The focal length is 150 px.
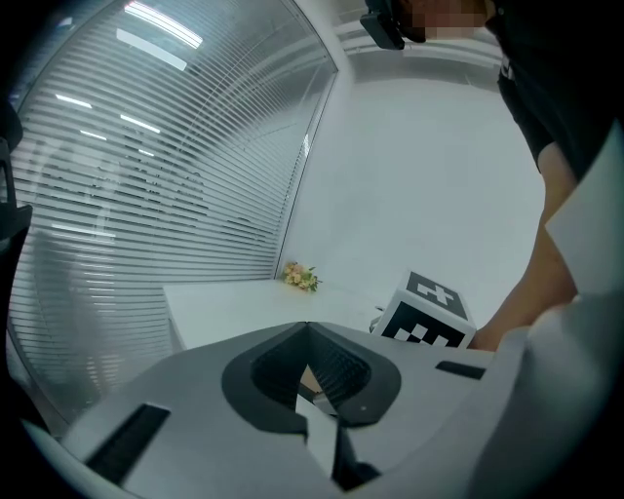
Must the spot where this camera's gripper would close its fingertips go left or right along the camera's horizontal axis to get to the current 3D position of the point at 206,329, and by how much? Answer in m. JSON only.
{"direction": "left", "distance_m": 0.241}

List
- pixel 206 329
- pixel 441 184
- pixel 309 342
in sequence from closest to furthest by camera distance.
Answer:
pixel 309 342 → pixel 206 329 → pixel 441 184

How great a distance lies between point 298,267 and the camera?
780 millimetres

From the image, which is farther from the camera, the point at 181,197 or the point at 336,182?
the point at 336,182

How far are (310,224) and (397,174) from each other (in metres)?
0.56

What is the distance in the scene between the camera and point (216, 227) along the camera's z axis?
47.4 cm

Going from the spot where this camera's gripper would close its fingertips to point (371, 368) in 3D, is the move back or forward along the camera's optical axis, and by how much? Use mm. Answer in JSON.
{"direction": "back", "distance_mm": 61}

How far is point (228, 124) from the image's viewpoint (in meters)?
0.39

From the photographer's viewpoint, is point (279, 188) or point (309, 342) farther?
point (279, 188)

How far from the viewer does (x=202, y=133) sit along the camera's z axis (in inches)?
13.05

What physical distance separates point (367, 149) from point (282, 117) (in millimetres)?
507

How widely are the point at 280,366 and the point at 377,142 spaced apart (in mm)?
1053

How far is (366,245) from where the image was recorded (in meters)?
0.73

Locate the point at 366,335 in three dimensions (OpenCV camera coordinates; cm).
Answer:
(3.3, 5.3, 8.0)

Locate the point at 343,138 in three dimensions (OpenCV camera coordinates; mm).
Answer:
(202, -701, 787)

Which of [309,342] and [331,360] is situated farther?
[309,342]

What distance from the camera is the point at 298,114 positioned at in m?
0.66

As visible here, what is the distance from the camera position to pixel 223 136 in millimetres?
395

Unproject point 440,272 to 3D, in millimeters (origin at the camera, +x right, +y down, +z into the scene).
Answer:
(656, 115, 606)

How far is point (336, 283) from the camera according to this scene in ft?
2.54

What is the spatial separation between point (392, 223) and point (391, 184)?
21.9 centimetres

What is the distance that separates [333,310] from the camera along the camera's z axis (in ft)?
1.80

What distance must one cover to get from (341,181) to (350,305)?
66.1cm

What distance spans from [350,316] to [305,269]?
1.098 feet

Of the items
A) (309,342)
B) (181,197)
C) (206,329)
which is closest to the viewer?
(309,342)

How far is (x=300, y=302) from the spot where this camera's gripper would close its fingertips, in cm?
46.4

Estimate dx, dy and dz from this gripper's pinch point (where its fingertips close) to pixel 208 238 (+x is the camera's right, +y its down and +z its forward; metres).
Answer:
(-0.369, -0.094, 0.342)
